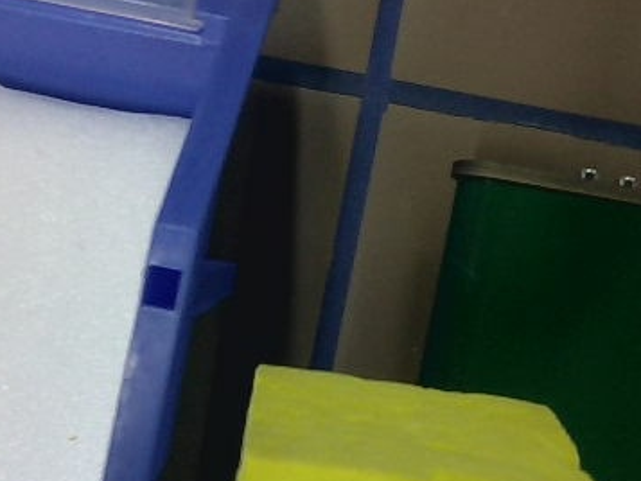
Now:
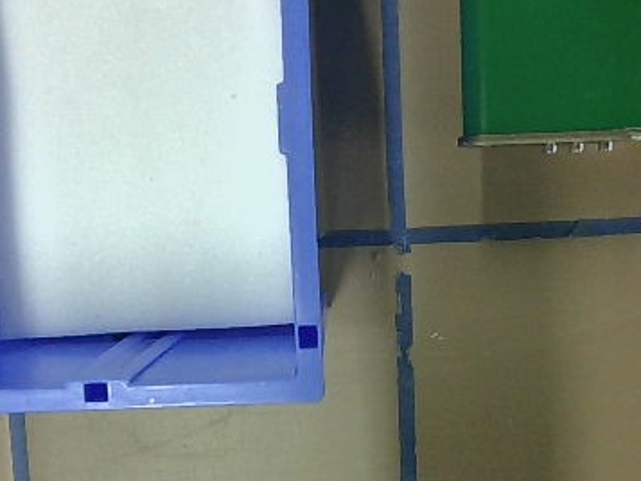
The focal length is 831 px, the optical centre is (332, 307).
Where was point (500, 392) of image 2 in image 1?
out of view
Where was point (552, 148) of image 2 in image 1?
out of view
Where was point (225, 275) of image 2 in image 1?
out of view
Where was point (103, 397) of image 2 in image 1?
out of view
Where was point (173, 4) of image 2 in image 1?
[17, 293]
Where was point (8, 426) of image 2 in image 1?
out of view
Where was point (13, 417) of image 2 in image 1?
out of view
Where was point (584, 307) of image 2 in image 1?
out of view
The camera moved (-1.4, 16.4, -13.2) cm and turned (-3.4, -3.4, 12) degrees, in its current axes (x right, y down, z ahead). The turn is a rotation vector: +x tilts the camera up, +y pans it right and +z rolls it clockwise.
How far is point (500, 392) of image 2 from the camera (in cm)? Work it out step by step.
Same point in image 1: out of view, so can't triangulate
Depth by eye ≈ 50.6 cm
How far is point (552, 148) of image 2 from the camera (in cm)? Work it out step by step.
Same point in image 1: out of view, so can't triangulate
Depth by eye ≈ 42.8 cm
